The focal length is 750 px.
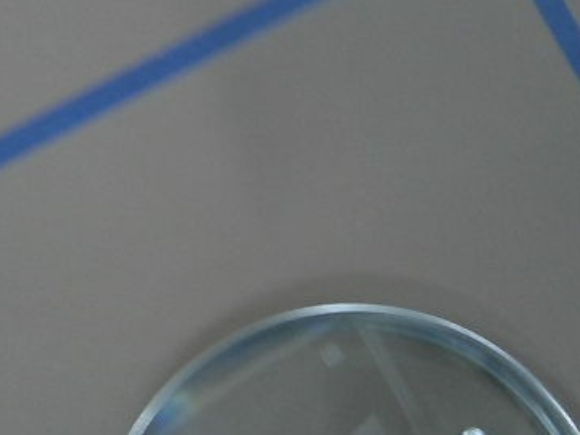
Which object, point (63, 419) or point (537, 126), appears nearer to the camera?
point (63, 419)

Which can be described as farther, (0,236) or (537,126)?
(537,126)

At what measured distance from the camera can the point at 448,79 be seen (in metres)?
0.273

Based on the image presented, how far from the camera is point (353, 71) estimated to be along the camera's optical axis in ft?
0.882

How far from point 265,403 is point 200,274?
50mm

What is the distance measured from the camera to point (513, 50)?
275 mm

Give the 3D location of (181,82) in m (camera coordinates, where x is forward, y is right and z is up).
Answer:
(0.262, -0.039, 0.048)

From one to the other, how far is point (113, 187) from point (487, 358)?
14.3 centimetres

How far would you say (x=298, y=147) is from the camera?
0.266m

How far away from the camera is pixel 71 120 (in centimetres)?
25.7

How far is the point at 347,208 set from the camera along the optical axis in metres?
0.267

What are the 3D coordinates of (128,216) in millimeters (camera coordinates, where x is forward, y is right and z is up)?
(258, -57, 0)

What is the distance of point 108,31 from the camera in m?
0.260

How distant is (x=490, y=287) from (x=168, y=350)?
0.378 ft

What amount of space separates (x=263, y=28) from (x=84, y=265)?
0.105 m

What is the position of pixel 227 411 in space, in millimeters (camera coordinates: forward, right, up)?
(260, -22, -67)

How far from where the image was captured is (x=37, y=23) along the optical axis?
25.7cm

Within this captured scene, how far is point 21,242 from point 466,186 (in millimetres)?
158

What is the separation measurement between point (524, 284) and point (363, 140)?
7.6 cm

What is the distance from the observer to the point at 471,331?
10.63 inches
